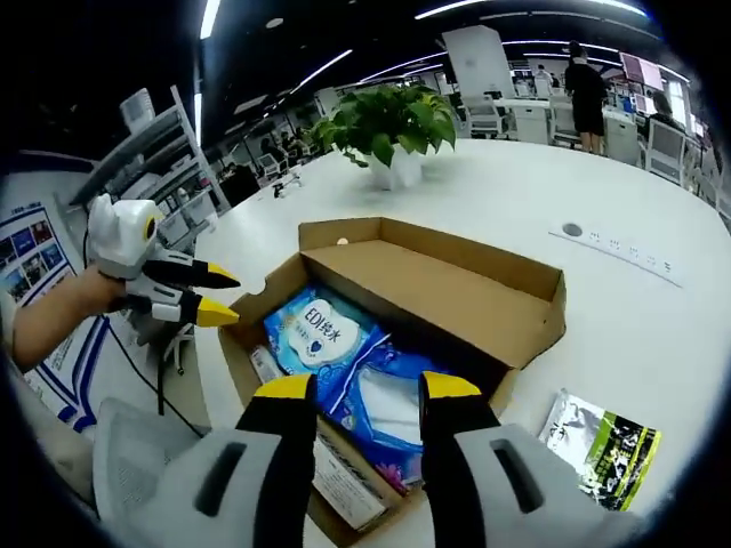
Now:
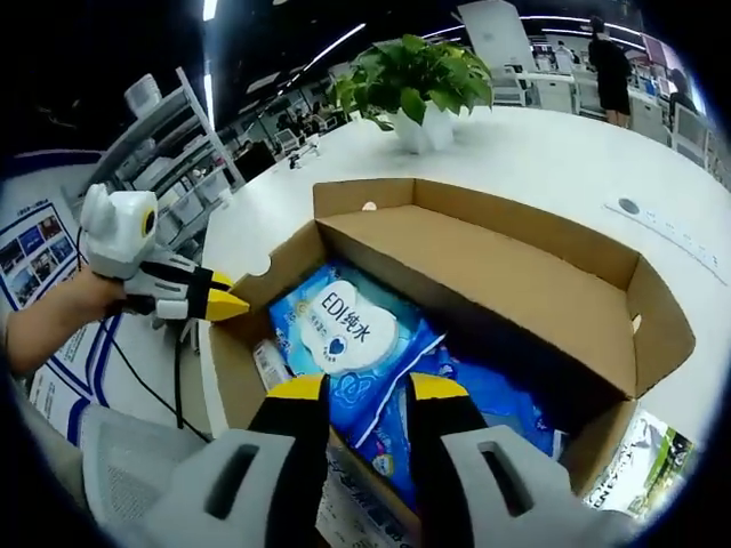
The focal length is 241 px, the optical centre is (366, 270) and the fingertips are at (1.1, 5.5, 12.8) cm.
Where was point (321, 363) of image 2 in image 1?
[304, 359]
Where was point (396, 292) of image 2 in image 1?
[359, 307]
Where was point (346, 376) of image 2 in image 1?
[323, 367]
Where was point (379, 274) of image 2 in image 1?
[347, 294]
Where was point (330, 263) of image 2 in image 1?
[311, 286]
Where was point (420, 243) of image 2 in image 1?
[377, 272]
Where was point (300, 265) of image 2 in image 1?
[288, 288]
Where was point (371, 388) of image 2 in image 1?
[341, 373]
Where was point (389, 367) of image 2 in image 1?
[353, 358]
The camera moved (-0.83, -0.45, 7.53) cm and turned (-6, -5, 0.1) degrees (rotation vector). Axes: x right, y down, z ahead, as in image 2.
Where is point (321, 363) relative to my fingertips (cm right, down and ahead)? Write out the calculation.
Match in image 1: (304, 359)
Lens distortion: too large to triangulate
Depth ≈ 18.5 cm
Right of the camera ≈ -3.7 cm
Down from the camera ≈ 7.7 cm
From the fingertips = (right, down, depth) − fingertips = (-3.7, 7.7, 18.5) − (1.1, 5.5, 12.8) = (-4.8, 2.2, 5.7) cm
Between the fingers? no
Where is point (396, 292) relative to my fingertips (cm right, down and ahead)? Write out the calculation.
Match in image 1: (359, 307)
Lens distortion: small
With the camera's turn undone = (359, 307) rotated by (6, 5, -0.1) degrees = (380, 281)
Disparity in x = 380 − 396 = -16 px
Pixels from centre = 380 − 366 = 14 px
Depth = (focal length × move right − pixels from centre × move ahead) ÷ disparity = (241 × (-0.83) − 14 × 7.53) ÷ (-16) = (-200.03 − 105.42) ÷ (-16) = -305.45 ÷ (-16) = 19.1 cm
Right of the camera = (x − centre x) × depth ÷ focal length = (396 − 366) × 19.1 ÷ 241 = 2.4 cm
Down from the camera = (y − centre y) × depth ÷ focal length = (292 − 270) × 19.1 ÷ 241 = 1.7 cm
From the fingertips = (right, down, depth) − fingertips = (2.4, 1.7, 19.1) − (1.1, 5.5, 12.8) = (1.3, -3.8, 6.3) cm
Between the fingers? no
